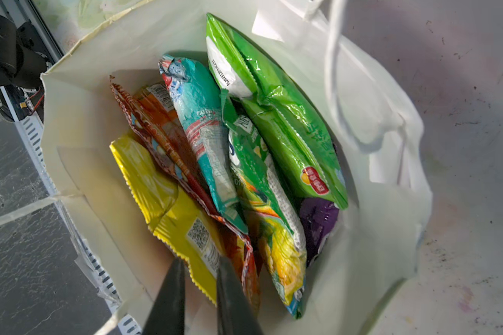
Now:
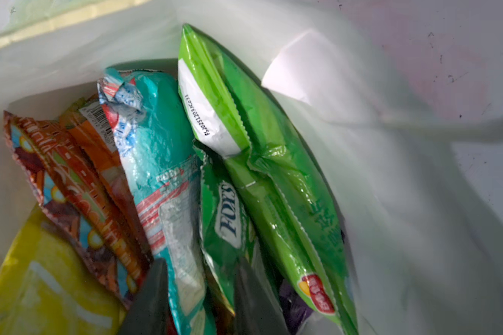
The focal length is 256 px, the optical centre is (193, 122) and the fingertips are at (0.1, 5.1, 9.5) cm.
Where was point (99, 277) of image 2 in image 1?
[164, 168]
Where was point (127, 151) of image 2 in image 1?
[177, 97]
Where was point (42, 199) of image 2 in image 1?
[131, 122]
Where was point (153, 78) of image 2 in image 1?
[191, 60]
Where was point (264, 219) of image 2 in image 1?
[271, 135]
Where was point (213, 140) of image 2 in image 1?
[232, 87]
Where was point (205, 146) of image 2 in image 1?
[227, 93]
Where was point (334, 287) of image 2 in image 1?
[327, 174]
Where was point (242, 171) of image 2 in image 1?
[254, 105]
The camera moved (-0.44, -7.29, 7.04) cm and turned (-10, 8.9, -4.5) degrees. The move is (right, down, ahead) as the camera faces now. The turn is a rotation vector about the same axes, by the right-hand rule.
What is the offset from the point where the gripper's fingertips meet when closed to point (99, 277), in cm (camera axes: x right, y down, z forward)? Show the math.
Same point in image 1: (164, 168)
Lens distortion: small
Corrected for the turn = (164, 168) rotated by (10, -8.9, 4.5) degrees = (122, 119)
Disparity in y = 119 - 277 = -158 px
Pixels from centre = 119 - 122 = -3 px
Depth = (focal length * move down - pixels from centre * move ahead) / disparity = (256 * (-7.29) - (-3) * 7.04) / (-158) = (-1866.24 - (-21.12)) / (-158) = -1845.12 / (-158) = 11.7 cm
Right of the camera ~ -4.3 cm
Down from the camera ~ 6.6 cm
Offset = (right, down, depth) - fingertips = (-4.3, 6.6, 11.7) - (0.1, 5.1, 9.5) = (-4.4, 1.5, 2.2) cm
If I closed now, would that point be between the fingertips? no
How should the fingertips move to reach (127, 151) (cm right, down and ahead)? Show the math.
Same point in image 1: (177, 97)
Lens distortion: small
Corrected for the turn = (177, 97) rotated by (10, -8.9, 4.5) degrees = (139, 47)
Disparity in y = 47 - 151 = -104 px
Pixels from centre = 47 - 122 = -75 px
Depth = (focal length * move down - pixels from centre * move ahead) / disparity = (256 * (-7.29) - (-75) * 7.04) / (-104) = (-1866.24 - (-528)) / (-104) = -1338.24 / (-104) = 12.9 cm
Right of the camera = (x - centre x) * depth / focal length = (127 - 193) * 12.9 / 256 = -3.3 cm
Down from the camera = (y - centre y) * depth / focal length = (151 - 122) * 12.9 / 256 = 1.5 cm
Offset = (right, down, depth) - fingertips = (-3.3, 1.5, 12.9) - (0.1, 5.1, 9.5) = (-3.4, -3.6, 3.4) cm
If I closed now, would that point be between the fingertips? no
